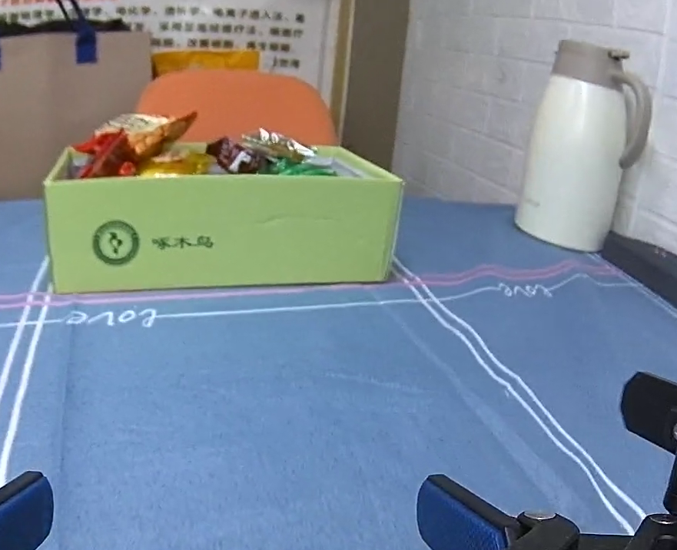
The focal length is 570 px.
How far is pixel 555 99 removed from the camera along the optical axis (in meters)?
0.669

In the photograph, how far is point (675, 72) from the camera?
2.017 feet

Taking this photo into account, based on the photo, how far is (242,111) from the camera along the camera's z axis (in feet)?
3.150

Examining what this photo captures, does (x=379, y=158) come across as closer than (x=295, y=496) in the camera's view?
No

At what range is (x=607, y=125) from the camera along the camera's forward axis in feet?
2.108

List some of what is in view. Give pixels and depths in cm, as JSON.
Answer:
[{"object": "green box", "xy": [220, 235], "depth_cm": 44.2}, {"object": "blue tablecloth", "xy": [228, 399], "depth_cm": 33.3}]

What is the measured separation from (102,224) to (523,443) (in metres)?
0.333

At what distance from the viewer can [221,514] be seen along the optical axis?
24.8 cm

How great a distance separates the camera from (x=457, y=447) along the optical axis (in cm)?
32.2

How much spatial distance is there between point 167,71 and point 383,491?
44.58 inches

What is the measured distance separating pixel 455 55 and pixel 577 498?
101.7cm

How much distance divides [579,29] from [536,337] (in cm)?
57.3

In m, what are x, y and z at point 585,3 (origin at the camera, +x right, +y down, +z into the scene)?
(0.389, -0.420, 0.754)

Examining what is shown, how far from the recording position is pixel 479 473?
0.301m

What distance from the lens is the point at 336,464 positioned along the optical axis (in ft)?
0.964

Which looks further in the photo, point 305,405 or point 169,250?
point 169,250

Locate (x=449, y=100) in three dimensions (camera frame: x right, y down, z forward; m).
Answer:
(0.240, -0.367, 1.156)

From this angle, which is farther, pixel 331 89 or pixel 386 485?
pixel 331 89
